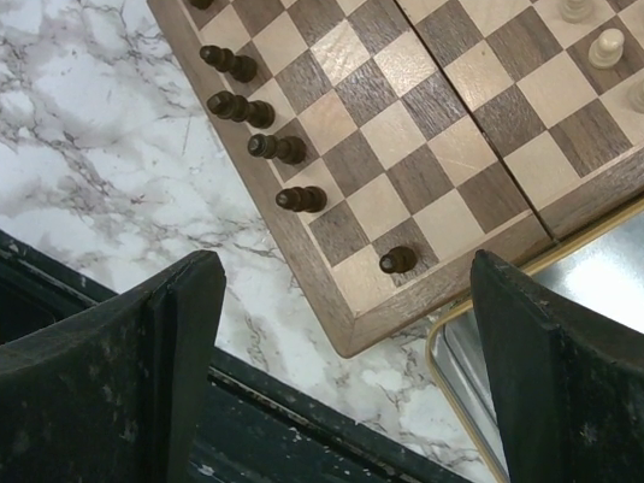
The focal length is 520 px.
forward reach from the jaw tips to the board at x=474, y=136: 13.0 cm
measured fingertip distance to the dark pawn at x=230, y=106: 17.2 cm
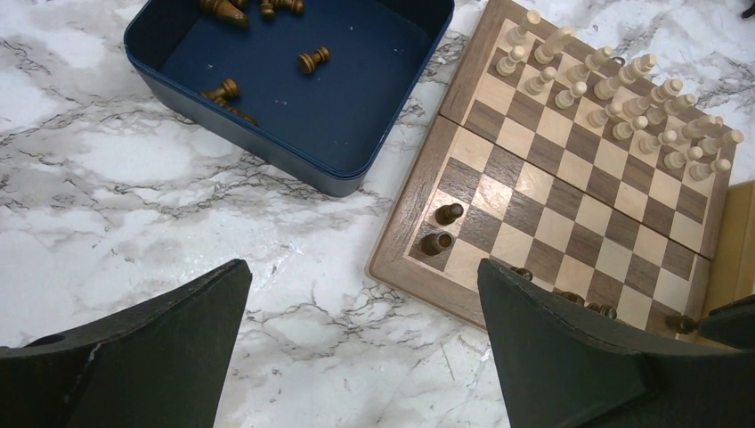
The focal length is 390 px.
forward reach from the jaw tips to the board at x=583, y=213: 13.4 cm
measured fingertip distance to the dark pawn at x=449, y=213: 14.8 cm
